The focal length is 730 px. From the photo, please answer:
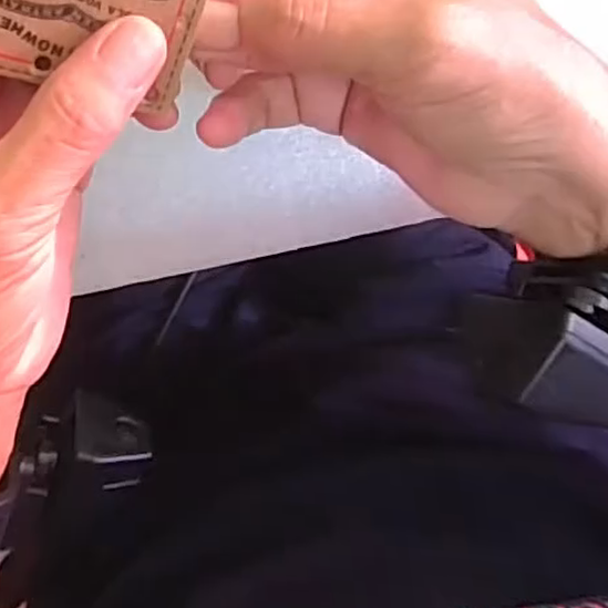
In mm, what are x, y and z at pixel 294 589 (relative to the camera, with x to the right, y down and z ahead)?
(-7, 94, 281)

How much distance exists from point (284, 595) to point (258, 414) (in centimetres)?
9.1

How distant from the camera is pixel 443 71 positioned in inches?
7.00

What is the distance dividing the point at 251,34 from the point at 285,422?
207 mm

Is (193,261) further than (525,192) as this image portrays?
Yes

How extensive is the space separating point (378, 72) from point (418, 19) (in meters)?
0.016

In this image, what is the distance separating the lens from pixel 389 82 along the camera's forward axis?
181 mm

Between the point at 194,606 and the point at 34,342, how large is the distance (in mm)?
121

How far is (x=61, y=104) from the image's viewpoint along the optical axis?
0.164 m

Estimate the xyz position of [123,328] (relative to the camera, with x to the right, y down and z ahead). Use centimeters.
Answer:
(-9.9, 1.2, 39.3)

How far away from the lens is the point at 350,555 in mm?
291

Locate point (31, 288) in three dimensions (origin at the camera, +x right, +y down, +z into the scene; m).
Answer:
(-0.070, -0.004, 0.182)

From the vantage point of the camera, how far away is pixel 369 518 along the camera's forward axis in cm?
30.5

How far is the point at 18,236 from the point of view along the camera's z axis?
0.547ft

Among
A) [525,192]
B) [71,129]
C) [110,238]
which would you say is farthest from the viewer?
[110,238]

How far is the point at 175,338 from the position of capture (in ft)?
1.301

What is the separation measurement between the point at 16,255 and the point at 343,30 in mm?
97

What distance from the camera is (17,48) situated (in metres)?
0.171

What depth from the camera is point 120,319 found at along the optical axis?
395mm

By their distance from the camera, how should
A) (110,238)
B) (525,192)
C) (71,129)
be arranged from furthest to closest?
1. (110,238)
2. (525,192)
3. (71,129)

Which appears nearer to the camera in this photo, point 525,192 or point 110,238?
point 525,192

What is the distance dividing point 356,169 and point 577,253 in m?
0.078
